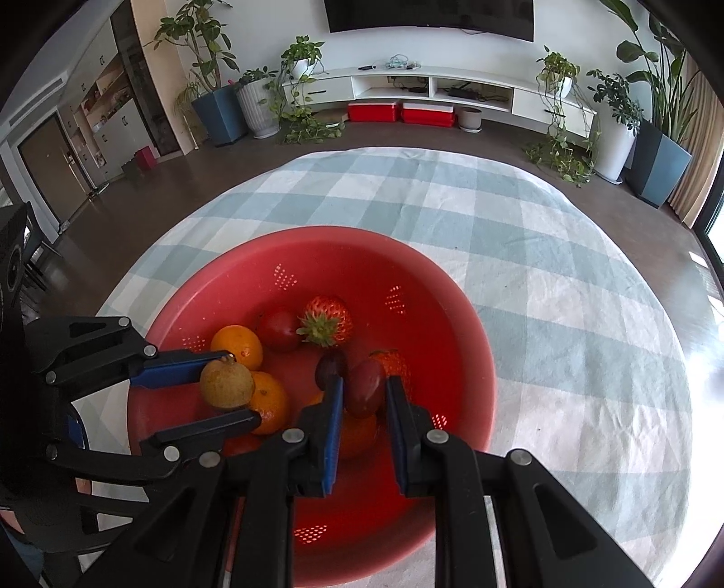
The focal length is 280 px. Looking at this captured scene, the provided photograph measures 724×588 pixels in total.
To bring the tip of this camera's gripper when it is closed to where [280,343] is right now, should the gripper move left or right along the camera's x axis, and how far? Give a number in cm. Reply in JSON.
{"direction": "left", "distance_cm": 5.4}

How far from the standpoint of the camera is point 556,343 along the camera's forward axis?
0.165 m

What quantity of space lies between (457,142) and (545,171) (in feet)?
1.778

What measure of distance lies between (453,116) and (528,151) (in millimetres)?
541

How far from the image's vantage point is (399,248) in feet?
0.511

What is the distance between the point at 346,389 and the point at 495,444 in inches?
3.77

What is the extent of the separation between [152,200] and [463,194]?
93.32 inches

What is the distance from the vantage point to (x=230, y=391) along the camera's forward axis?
0.394 ft

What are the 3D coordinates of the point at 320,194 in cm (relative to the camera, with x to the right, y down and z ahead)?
(-4.9, -13.7, 29.4)

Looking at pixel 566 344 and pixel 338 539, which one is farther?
pixel 566 344

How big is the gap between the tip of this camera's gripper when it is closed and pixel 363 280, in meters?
0.073

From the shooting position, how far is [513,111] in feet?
3.613

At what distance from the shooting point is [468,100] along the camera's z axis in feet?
4.029

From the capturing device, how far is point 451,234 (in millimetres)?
236

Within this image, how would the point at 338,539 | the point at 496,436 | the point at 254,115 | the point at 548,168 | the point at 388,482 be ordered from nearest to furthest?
1. the point at 338,539
2. the point at 388,482
3. the point at 496,436
4. the point at 548,168
5. the point at 254,115

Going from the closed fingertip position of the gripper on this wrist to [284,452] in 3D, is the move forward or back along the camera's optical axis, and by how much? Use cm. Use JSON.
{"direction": "back", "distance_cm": 5.9}

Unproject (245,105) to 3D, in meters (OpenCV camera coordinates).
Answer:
(-0.870, -1.544, 1.481)

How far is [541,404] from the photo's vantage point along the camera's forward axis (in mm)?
145

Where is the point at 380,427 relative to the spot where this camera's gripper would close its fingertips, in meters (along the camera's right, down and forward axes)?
(0.008, 0.025, 0.014)

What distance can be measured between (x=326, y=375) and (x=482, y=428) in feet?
0.303

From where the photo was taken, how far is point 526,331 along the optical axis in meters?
0.174

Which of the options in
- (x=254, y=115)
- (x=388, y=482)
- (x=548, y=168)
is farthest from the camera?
(x=254, y=115)

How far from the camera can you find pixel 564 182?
1.081 m

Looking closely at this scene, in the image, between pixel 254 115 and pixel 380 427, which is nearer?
pixel 380 427

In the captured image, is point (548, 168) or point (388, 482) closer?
point (388, 482)

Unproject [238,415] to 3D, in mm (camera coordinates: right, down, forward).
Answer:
(-58, 47, 115)

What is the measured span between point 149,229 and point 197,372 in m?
1.867
